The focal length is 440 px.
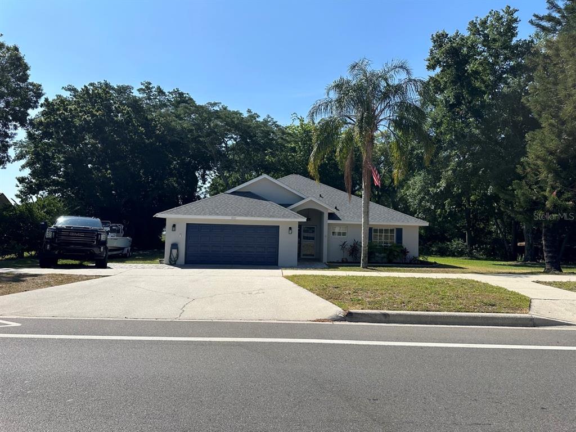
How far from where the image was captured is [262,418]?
4.07 m

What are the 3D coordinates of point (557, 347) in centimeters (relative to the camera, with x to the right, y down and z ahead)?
(413, 201, 676)

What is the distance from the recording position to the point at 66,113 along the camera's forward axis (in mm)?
34312

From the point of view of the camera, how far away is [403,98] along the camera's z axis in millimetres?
19516

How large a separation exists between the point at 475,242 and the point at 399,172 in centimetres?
2371

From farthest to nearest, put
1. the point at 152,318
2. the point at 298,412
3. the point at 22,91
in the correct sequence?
1. the point at 22,91
2. the point at 152,318
3. the point at 298,412

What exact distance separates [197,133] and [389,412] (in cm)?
3730

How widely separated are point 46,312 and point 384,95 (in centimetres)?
1590

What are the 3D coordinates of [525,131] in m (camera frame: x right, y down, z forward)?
(12.44, -4.40, 23.06)

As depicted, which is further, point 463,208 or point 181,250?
point 463,208

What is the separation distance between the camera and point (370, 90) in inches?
768

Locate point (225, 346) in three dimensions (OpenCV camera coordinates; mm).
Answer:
(-914, 1923, 6480)

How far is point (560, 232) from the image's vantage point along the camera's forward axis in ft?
80.4

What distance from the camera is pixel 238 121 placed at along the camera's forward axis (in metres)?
39.2

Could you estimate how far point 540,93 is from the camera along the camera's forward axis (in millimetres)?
19016

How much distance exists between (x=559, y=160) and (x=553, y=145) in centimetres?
78

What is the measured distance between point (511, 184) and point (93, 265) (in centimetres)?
2036

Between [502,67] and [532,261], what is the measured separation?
45.5ft

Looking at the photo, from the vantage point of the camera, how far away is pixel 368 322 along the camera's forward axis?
8438 mm

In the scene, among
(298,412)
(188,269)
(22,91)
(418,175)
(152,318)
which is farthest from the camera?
(418,175)

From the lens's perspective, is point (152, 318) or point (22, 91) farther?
point (22, 91)

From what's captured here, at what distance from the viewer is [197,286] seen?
12.2 metres

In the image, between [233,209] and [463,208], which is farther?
[463,208]
